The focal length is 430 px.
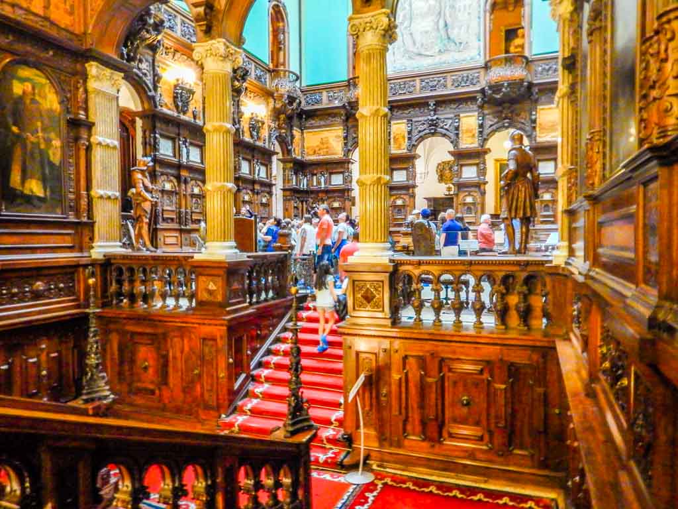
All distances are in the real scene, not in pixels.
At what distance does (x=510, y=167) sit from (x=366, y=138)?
1.75 m

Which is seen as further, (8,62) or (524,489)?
(8,62)

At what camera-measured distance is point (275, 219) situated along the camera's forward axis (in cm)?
1025

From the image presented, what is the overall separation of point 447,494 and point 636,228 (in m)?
3.81

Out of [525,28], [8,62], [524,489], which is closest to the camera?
[524,489]

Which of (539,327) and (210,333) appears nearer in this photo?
(539,327)

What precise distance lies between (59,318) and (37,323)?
1.08 feet

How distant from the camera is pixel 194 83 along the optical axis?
1155 centimetres

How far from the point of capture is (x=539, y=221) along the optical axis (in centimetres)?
1414

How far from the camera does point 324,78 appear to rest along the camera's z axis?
17.0 m

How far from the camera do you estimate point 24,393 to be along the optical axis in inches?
228

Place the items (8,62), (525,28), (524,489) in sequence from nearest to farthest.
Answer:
(524,489), (8,62), (525,28)

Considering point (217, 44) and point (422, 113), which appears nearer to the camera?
point (217, 44)

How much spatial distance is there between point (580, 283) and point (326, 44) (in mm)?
16710

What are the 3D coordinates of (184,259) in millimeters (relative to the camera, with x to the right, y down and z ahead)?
(-2283, 73, 6320)

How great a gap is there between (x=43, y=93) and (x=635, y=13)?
7.16 meters

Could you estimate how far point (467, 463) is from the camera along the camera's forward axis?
467cm

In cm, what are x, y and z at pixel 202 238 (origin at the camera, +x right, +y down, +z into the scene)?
(-304, -36, 951)

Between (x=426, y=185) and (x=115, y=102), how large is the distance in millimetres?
15805

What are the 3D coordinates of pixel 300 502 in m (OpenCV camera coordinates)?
(-0.22, 1.41, 2.43)

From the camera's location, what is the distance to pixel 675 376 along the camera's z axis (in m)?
0.98

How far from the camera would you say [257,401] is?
5996 millimetres

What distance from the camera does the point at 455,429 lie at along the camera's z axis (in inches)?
187
